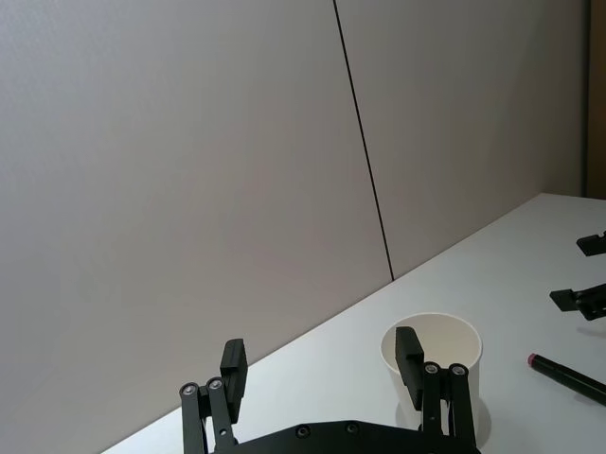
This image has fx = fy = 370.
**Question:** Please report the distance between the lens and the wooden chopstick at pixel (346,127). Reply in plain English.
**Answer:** I'd need a view that shows the wooden chopstick, and this one doesn't.

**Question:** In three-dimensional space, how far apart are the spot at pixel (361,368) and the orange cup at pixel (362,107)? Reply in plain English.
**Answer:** I can't answer that: there isn't an orange cup in the photo.

